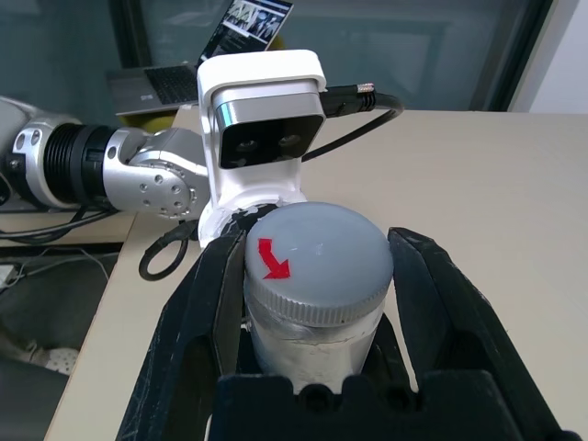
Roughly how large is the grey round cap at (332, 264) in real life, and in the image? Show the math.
True size ≈ 4.9 cm
Opposite edges: (246, 264), (392, 264)
Apparent size = 392 - 246 = 146 px
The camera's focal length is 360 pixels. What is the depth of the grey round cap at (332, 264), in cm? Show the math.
Distance = focal length · true size / apparent size = 360 · 4.9 / 146 = 12.1 cm
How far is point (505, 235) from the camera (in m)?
0.421
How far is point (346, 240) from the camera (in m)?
0.127
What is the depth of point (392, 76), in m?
1.279
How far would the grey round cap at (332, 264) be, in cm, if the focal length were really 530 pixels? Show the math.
Distance = focal length · true size / apparent size = 530 · 4.9 / 146 = 17.8 cm
